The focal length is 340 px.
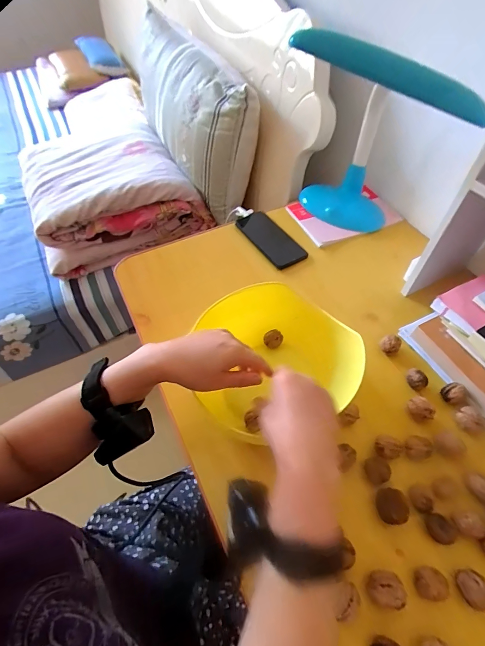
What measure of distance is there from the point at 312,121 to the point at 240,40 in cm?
35.5

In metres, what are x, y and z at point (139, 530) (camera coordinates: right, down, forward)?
(-0.160, 0.322, 0.526)

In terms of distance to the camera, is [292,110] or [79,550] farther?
[292,110]

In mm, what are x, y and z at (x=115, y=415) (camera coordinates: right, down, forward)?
(-126, 92, 337)

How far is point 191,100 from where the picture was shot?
0.792 m

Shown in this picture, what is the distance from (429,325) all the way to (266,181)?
0.531 metres

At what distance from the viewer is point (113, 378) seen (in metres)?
0.349

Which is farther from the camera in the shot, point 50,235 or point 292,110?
point 50,235

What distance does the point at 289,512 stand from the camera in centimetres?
26.9

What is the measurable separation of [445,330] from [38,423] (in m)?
0.550

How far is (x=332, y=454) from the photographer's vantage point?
301mm

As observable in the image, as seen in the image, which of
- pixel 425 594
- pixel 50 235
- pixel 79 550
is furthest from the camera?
pixel 50 235

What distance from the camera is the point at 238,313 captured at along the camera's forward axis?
51.5 cm

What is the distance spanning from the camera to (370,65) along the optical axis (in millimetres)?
403

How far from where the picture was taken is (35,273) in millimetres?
979

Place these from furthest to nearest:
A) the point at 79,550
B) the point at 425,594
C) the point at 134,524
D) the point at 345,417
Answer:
the point at 134,524
the point at 345,417
the point at 425,594
the point at 79,550

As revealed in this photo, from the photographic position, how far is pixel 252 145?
81.7 cm

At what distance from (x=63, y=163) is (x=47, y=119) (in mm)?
955

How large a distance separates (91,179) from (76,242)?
0.164m

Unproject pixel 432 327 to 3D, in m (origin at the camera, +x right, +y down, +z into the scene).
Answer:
(0.293, 0.007, 0.523)

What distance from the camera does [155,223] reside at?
92.4cm

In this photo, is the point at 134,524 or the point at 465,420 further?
the point at 134,524

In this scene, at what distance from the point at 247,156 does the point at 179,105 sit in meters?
0.240
